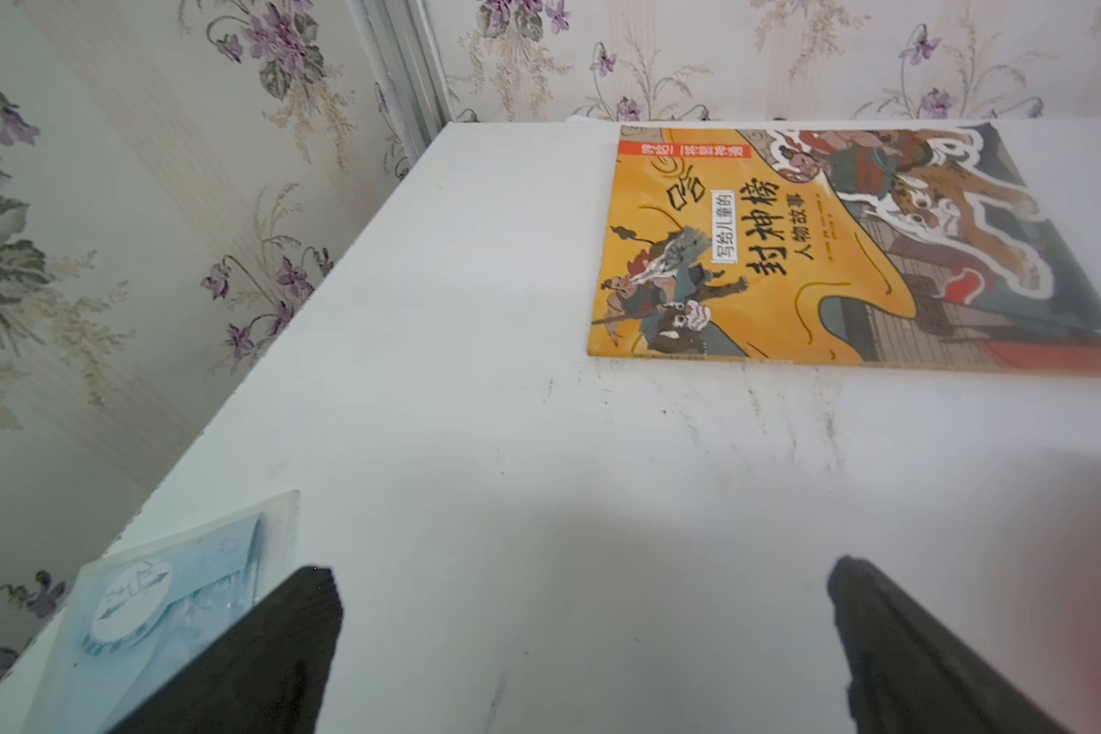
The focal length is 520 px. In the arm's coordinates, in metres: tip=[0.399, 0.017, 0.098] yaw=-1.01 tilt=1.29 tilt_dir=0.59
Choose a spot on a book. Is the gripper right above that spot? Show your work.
Book: at (795, 245)
Spot straight below the gripper: (620, 708)
Gap right in the picture ≈ 0.105 m
Gap up in the picture ≈ 0.187 m
Picture right, in the arm's axes = (cos(yaw), sin(yaw)) = (cos(-1.01), sin(-1.01)) = (0.532, -0.847)
Picture up, in the arm's axes = (-sin(yaw), cos(yaw)) = (0.847, 0.532)
Move = gap right · picture right + gap up · picture up = 0.105 · (0.532, -0.847) + 0.187 · (0.847, 0.532) = (0.214, 0.011) m
New position = tip + move = (0.399, 0.017) + (0.214, 0.011) = (0.613, 0.028) m
Distance to move = √(0.214² + 0.011²) = 0.214 m
Lined up (within 0.02 m)? 0.214 ≥ 0.02, so no
